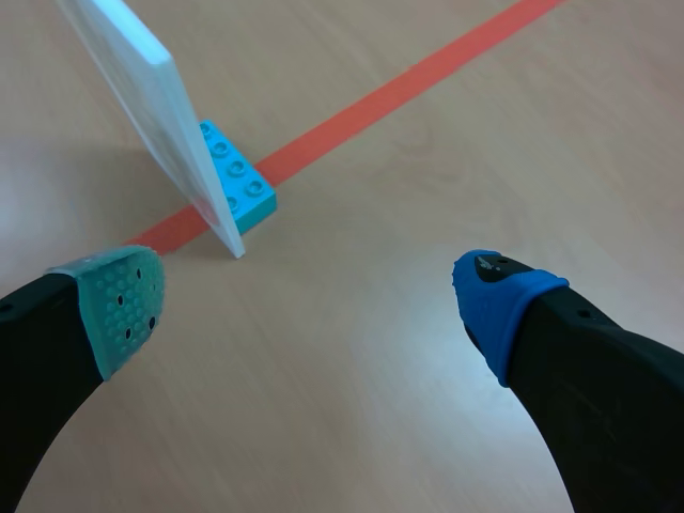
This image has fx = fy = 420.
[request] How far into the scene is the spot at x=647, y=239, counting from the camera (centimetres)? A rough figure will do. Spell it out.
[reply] twenty-four centimetres
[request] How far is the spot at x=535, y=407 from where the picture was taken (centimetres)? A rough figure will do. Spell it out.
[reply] nine centimetres
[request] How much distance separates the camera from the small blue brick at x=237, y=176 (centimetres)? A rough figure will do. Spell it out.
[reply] twenty-three centimetres
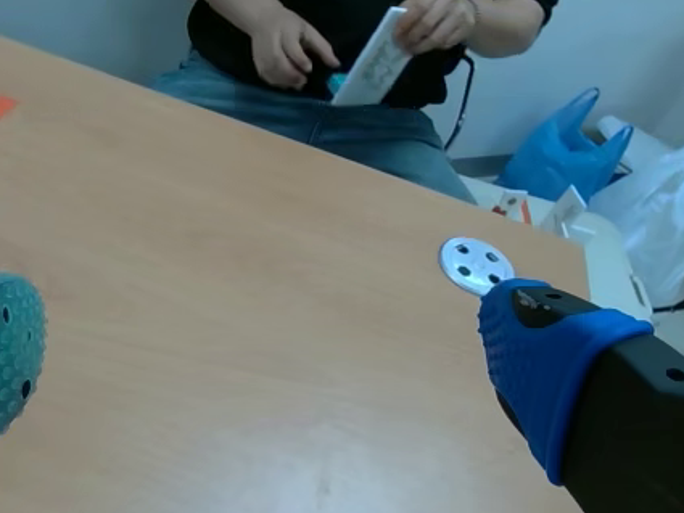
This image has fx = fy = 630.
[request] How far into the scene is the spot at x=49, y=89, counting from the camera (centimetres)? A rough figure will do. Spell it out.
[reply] sixty centimetres
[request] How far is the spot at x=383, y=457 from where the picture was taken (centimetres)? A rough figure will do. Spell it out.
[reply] forty-two centimetres
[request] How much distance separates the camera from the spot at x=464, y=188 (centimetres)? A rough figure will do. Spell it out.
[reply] ninety-six centimetres
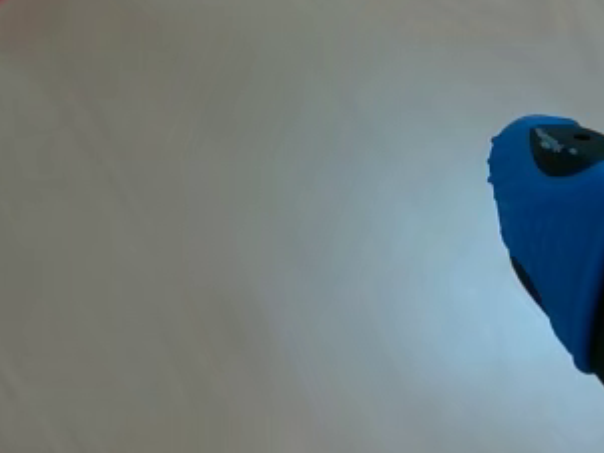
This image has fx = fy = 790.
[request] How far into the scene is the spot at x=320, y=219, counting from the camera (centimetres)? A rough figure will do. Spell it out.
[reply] twenty-four centimetres
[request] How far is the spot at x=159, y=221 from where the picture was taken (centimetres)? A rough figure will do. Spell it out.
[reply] twenty-four centimetres
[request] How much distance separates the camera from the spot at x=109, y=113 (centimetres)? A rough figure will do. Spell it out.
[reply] twenty-four centimetres
